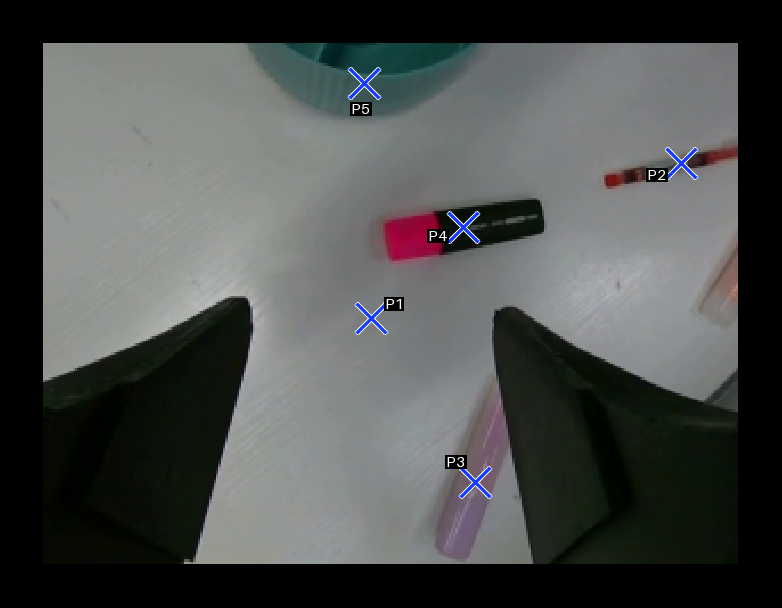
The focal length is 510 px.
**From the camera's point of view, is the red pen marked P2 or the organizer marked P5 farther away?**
the red pen

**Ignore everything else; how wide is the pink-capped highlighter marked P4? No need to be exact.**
roughly 27 millimetres

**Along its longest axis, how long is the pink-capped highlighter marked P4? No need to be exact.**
roughly 106 millimetres

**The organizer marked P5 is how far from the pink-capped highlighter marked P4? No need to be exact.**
roughly 118 millimetres

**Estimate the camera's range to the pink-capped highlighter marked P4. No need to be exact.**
roughly 323 millimetres

